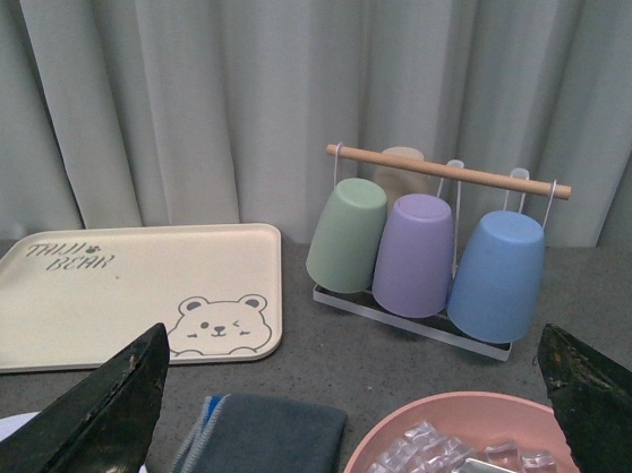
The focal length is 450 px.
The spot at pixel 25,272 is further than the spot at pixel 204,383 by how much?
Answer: 0.153 metres
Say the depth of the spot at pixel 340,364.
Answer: 0.467 metres
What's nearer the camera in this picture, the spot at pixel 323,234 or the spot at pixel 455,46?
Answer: the spot at pixel 323,234
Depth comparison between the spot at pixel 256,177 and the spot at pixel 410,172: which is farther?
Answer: the spot at pixel 256,177
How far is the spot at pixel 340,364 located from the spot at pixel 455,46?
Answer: 0.396 metres
